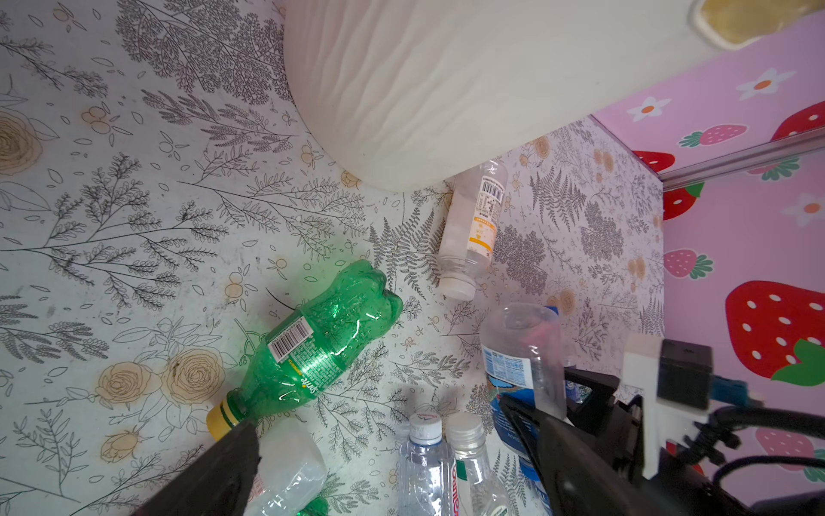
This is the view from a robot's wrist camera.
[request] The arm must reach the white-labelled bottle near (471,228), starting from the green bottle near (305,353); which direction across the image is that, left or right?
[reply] right
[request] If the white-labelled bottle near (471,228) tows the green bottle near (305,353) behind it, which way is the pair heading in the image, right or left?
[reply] right
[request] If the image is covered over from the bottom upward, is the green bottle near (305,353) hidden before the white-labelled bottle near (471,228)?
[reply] yes
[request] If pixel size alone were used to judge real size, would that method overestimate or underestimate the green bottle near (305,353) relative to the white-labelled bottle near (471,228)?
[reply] overestimate
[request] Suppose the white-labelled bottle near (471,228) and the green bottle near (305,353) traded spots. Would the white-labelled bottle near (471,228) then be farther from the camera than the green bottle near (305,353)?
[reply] no
